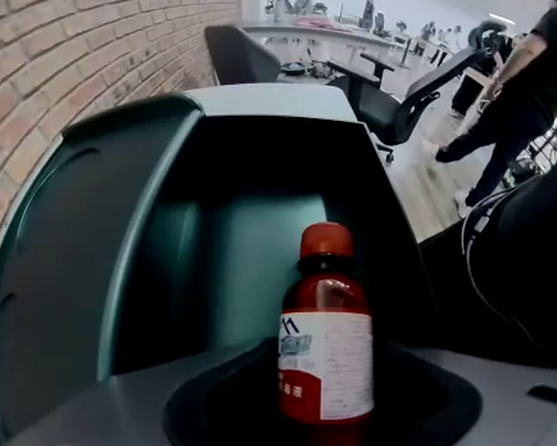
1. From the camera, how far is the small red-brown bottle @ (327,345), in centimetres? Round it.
Roughly 6 centimetres.
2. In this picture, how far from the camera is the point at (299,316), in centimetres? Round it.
Roughly 7 centimetres.
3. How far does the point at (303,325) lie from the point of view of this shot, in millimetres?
Roughly 68 millimetres.
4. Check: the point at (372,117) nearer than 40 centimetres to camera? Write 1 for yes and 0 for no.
0
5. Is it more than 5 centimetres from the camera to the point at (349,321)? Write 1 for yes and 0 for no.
1
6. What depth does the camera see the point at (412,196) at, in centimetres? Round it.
Roughly 118 centimetres.
